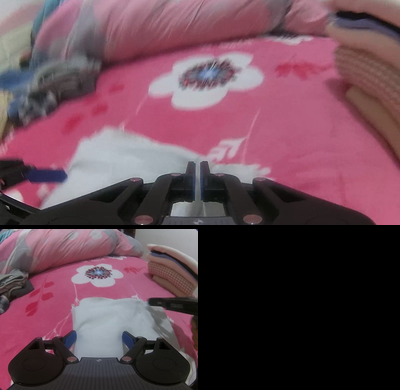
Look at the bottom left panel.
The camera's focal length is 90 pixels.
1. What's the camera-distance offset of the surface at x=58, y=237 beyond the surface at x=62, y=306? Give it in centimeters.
9.0cm.
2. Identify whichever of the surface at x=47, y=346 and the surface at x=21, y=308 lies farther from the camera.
The surface at x=21, y=308.
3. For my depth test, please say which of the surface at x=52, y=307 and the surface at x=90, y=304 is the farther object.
The surface at x=52, y=307.
